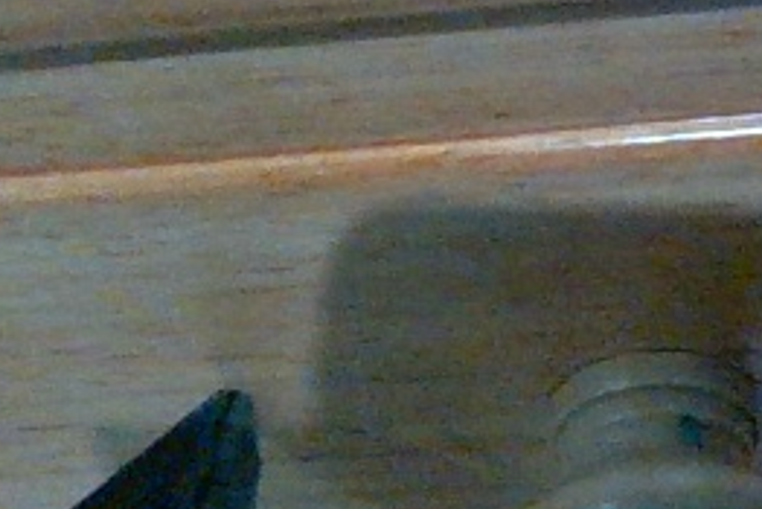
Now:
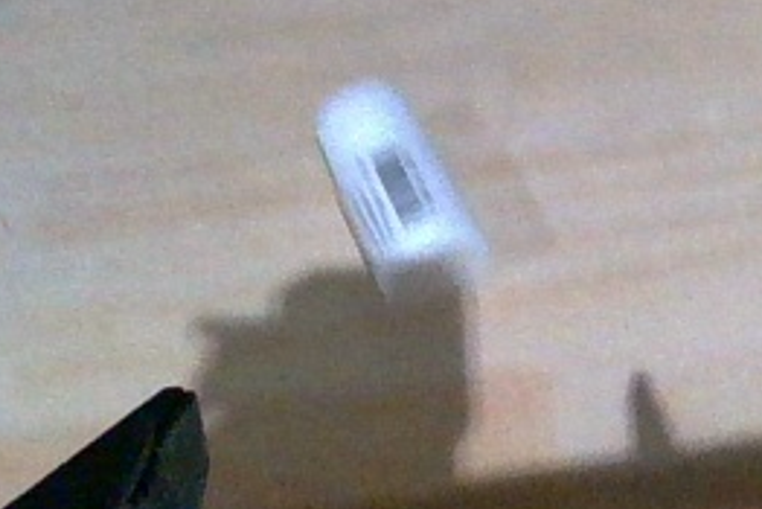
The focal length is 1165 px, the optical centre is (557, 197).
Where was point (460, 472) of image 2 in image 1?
out of view
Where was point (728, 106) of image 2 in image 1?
out of view
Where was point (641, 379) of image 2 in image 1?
out of view
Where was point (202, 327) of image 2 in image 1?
out of view
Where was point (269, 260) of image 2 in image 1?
out of view
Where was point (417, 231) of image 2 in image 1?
out of view
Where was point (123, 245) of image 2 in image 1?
out of view
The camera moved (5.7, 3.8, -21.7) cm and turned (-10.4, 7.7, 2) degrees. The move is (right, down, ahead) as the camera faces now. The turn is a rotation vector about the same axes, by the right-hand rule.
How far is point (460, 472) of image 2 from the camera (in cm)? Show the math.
In image 1: out of view, so can't triangulate
Depth by eye: about 28.9 cm
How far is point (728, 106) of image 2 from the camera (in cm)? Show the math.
In image 1: out of view, so can't triangulate
Depth by eye: about 34.9 cm
